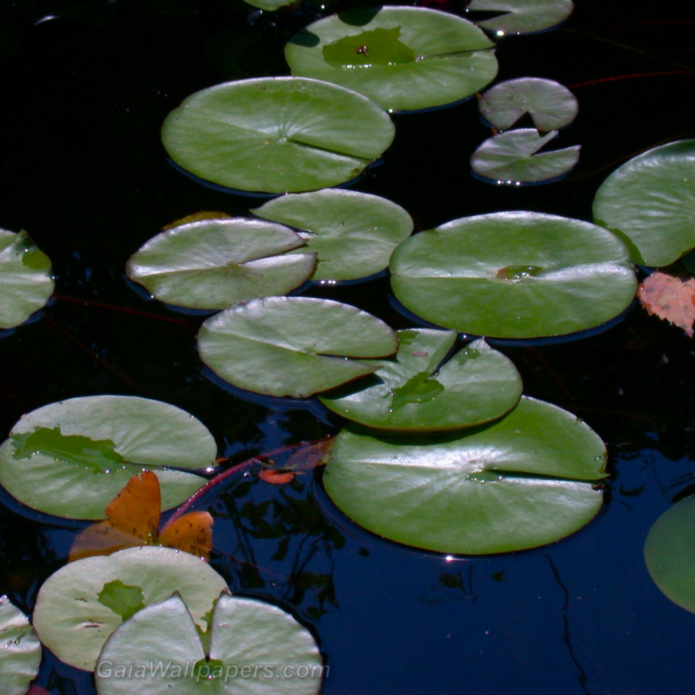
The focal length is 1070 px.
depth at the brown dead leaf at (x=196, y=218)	37.0 in
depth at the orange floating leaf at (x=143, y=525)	28.5 in
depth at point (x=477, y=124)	42.1 in
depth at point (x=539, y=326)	32.9 in
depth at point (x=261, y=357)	31.9 in
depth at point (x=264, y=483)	30.1 in
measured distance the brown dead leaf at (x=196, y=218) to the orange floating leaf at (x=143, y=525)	12.5 in
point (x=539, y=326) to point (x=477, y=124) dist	12.2 in
